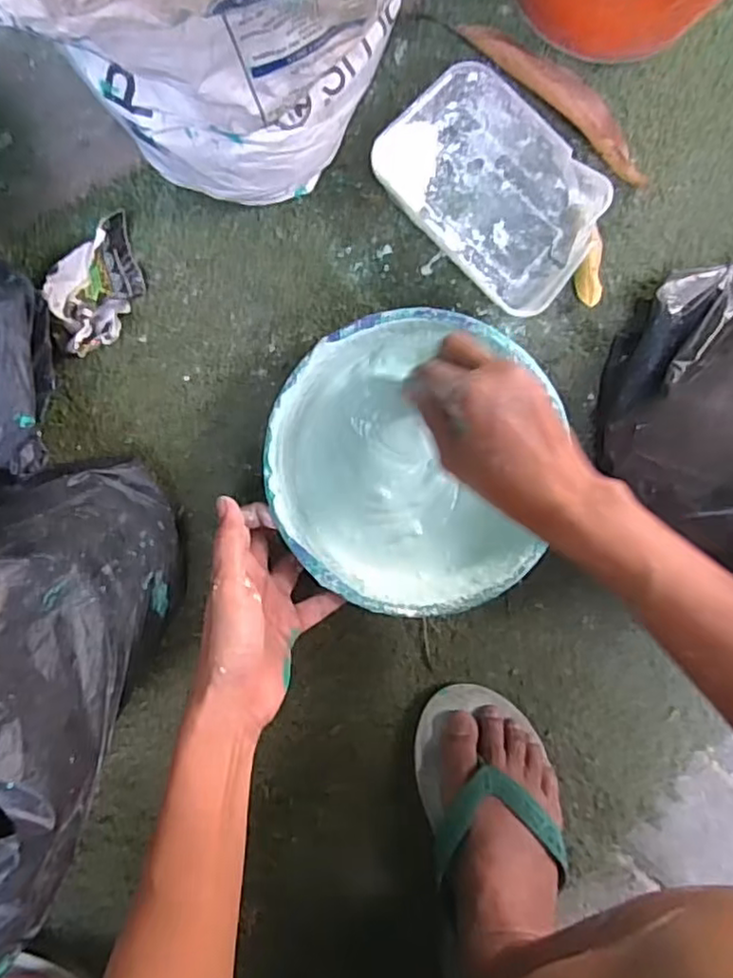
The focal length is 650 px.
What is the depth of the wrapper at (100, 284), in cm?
45.6
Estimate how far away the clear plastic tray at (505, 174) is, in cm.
48.5
